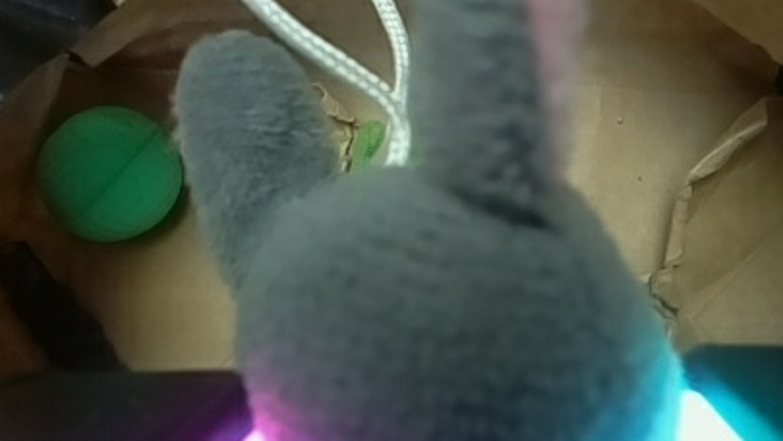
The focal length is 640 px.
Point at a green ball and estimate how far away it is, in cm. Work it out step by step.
Position in the image: (109, 165)
Edge pixels: (79, 114), (139, 233)
Apparent size = √((139 - 79)² + (233 - 114)²) = 133 px
True size ≈ 3.9 cm
Depth = focal length · true size / apparent size = 640 · 3.9 / 133 = 18.8 cm
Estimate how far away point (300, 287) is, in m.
0.064
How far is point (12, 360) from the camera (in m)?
0.185
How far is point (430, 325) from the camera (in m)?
0.061
